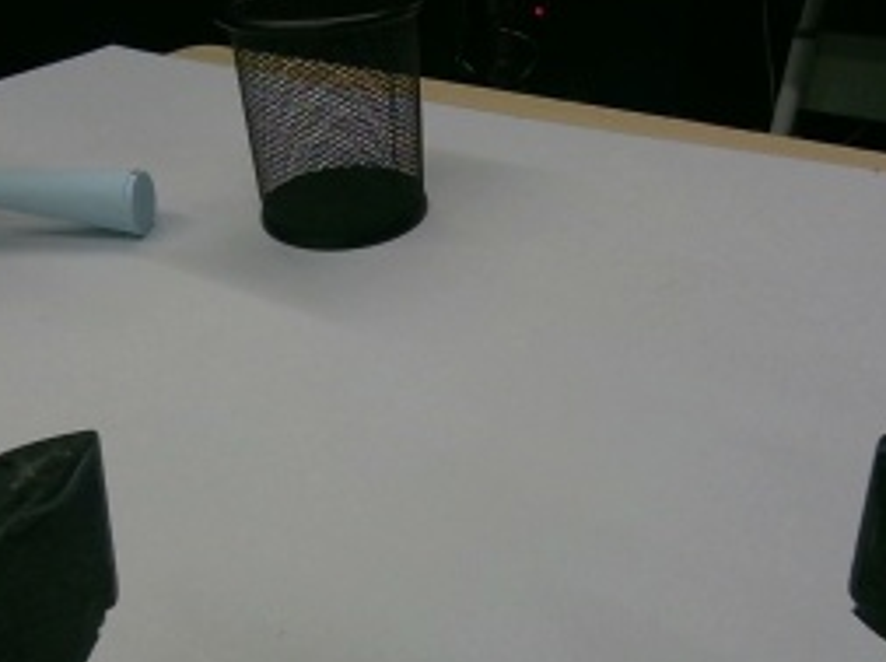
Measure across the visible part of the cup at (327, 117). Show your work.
Real size ≈ 7.5 cm
Opposite edges: (246, 121), (418, 114)
Apparent size = √((418 − 246)² + (121 − 114)²) = 172 px
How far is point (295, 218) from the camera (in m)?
0.35
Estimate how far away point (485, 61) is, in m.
1.85
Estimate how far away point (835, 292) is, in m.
0.30
